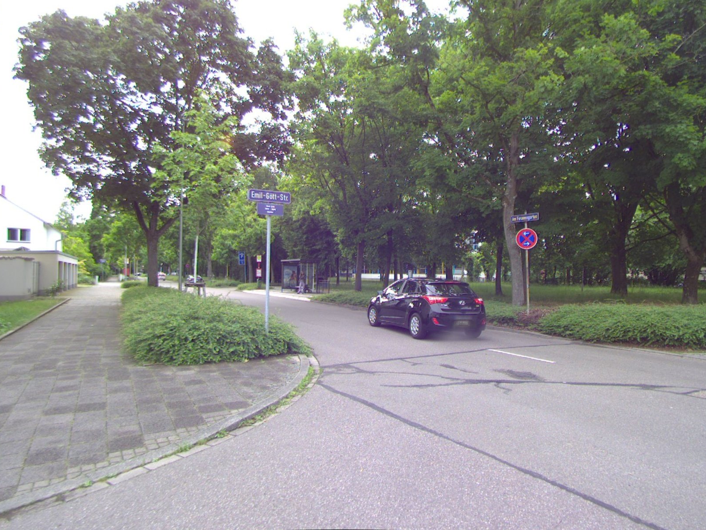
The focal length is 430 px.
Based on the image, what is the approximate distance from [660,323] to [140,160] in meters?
18.9

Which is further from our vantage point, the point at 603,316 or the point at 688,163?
the point at 688,163

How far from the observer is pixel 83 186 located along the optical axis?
75.6 feet

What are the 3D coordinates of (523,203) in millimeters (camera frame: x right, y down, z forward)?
(7374, -2542, 19048)

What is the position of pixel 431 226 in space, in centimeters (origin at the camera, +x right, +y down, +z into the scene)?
(448, -210, 2496)

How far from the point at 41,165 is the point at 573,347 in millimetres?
23782

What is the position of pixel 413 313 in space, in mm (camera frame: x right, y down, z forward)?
(1444, 1130, 10512)

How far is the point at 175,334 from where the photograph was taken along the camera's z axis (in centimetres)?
728

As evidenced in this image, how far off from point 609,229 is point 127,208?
2988 centimetres

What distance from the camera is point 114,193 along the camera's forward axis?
24.5 metres

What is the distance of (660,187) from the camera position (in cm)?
1618

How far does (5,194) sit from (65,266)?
64.1 feet

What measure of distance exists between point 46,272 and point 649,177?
29.9m

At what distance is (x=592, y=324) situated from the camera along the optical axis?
10997 millimetres

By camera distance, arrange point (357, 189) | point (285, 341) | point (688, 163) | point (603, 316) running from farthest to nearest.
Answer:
point (357, 189)
point (688, 163)
point (603, 316)
point (285, 341)

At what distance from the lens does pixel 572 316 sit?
453 inches

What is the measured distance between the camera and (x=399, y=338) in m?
9.90

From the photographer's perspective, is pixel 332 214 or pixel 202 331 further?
pixel 332 214

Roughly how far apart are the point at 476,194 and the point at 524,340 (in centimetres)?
947

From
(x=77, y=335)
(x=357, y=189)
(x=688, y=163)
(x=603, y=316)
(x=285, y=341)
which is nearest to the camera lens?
(x=285, y=341)

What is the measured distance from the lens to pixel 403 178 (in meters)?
21.5

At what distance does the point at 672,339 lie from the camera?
10.1 m
